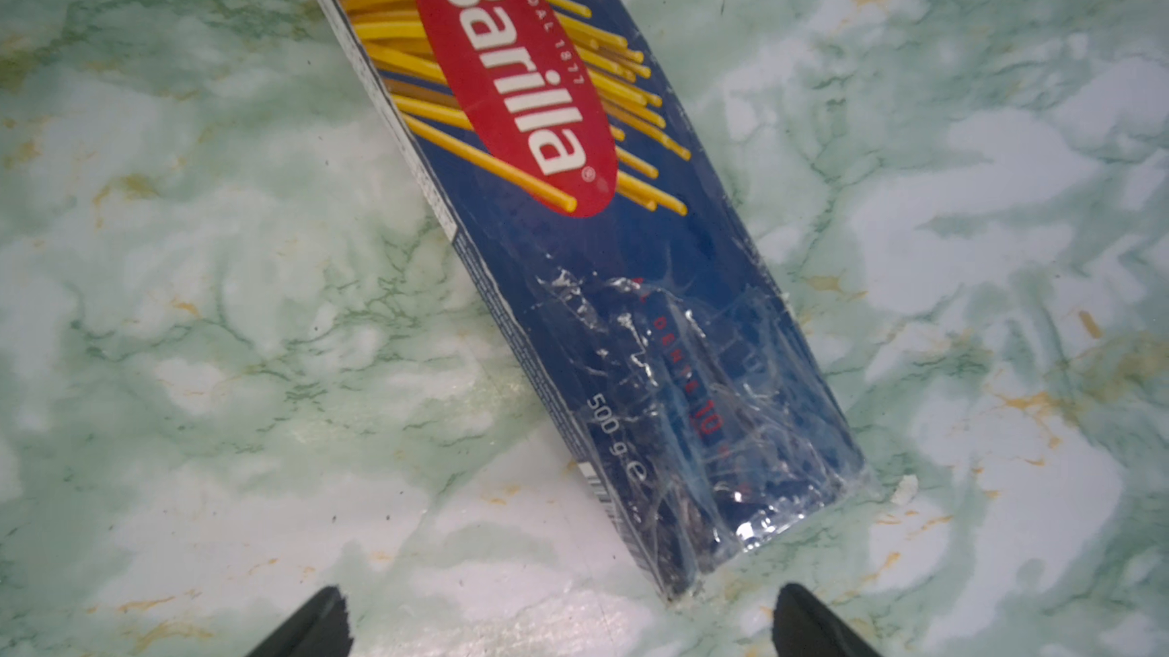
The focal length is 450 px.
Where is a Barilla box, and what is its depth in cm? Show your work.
Pixel: (498, 54)
Edge pixels: (476, 286), (706, 160)
Apparent size = sqrt((706 - 476)^2 + (286 - 160)^2) = 262 px
True size ≈ 6.8 cm
Distance = focal length * true size / apparent size = 450 * 6.8 / 262 = 11.7 cm
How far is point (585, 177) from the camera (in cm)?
10.9
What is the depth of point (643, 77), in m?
0.120
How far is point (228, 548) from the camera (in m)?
0.149
